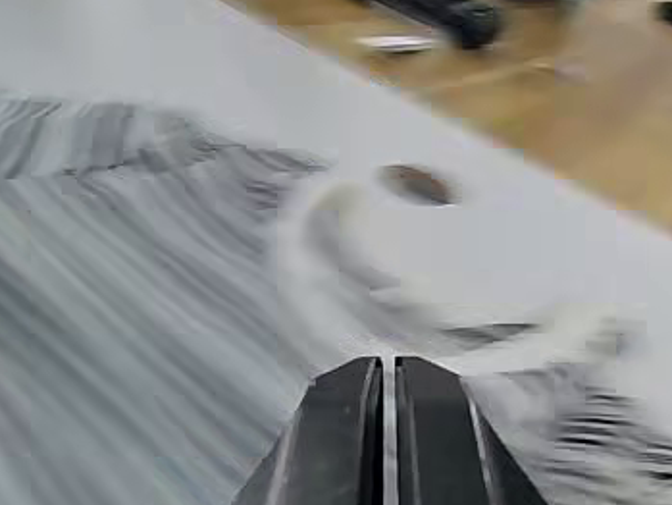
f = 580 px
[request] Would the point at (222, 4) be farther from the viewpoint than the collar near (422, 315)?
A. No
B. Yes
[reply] B
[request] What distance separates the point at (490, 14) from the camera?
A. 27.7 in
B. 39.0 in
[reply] A
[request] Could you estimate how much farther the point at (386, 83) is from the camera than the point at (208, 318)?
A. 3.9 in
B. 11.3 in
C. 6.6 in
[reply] B
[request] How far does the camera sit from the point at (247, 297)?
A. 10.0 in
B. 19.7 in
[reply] A
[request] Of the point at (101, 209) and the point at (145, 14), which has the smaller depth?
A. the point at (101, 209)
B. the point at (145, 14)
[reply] A
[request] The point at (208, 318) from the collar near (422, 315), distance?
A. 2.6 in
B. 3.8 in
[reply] B
